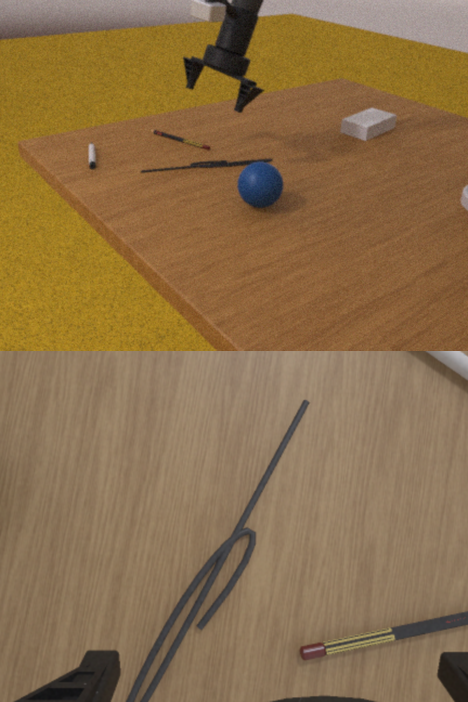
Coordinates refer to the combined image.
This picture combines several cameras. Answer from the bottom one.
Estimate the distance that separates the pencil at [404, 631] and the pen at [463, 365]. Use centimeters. Approximately 16.3 cm
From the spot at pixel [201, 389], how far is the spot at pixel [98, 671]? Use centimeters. Approximately 16.9 cm
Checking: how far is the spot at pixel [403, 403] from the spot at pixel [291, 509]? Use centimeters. Approximately 9.7 cm
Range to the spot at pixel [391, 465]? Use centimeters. Approximately 25.2 cm
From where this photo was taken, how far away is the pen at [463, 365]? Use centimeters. Approximately 24.6 cm
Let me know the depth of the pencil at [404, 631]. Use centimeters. Approximately 24.7 cm
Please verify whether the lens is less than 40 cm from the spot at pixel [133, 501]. Yes
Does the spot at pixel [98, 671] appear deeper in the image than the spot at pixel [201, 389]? No
